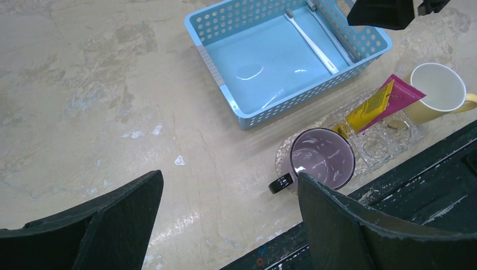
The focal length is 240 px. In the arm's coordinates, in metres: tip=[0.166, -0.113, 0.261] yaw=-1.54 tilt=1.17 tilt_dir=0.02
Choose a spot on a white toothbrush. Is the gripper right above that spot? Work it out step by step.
White toothbrush: pixel (328, 64)
Spot straight below the gripper: (232, 203)
Offset right in the picture: about 0.183 m
Offset up in the picture: about 0.261 m
Picture right, in the arm's axes = (cos(yaw), sin(yaw)) = (cos(-1.54), sin(-1.54)) = (0.031, -1.000)
Picture up, in the arm's axes = (-sin(yaw), cos(yaw)) = (1.000, 0.031)
Move = offset right * picture right + offset up * picture up = 0.183 * (0.031, -1.000) + 0.261 * (1.000, 0.031) = (0.267, -0.175) m
New position = tip + move = (0.166, -0.113) + (0.267, -0.175) = (0.433, -0.288) m
Length of the move = sqrt(0.267^2 + (-0.175)^2) = 0.319 m
Lined up (within 0.02 m)? 0.319 >= 0.02, so no
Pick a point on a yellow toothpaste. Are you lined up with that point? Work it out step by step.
Yellow toothpaste: pixel (368, 111)
Spot straight below the gripper: (232, 203)
Offset right in the picture: about 0.176 m
Offset up in the picture: about 0.110 m
Picture right, in the arm's axes = (cos(yaw), sin(yaw)) = (cos(-1.54), sin(-1.54)) = (0.031, -1.000)
Picture up, in the arm's axes = (-sin(yaw), cos(yaw)) = (1.000, 0.031)
Move = offset right * picture right + offset up * picture up = 0.176 * (0.031, -1.000) + 0.110 * (1.000, 0.031) = (0.115, -0.173) m
New position = tip + move = (0.166, -0.113) + (0.115, -0.173) = (0.281, -0.286) m
Length of the move = sqrt(0.115^2 + (-0.173)^2) = 0.208 m
Lined up (within 0.02 m)? 0.208 >= 0.02, so no
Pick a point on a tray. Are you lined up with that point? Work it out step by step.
Tray: pixel (270, 74)
Spot straight below the gripper: (232, 203)
Offset right in the picture: about 0.069 m
Offset up in the picture: about 0.239 m
Picture right, in the arm's axes = (cos(yaw), sin(yaw)) = (cos(-1.54), sin(-1.54)) = (0.031, -1.000)
Picture up, in the arm's axes = (-sin(yaw), cos(yaw)) = (1.000, 0.031)
Move = offset right * picture right + offset up * picture up = 0.069 * (0.031, -1.000) + 0.239 * (1.000, 0.031) = (0.241, -0.062) m
New position = tip + move = (0.166, -0.113) + (0.241, -0.062) = (0.407, -0.175) m
Length of the move = sqrt(0.241^2 + (-0.062)^2) = 0.249 m
Lined up (within 0.02 m)? 0.249 >= 0.02, so no
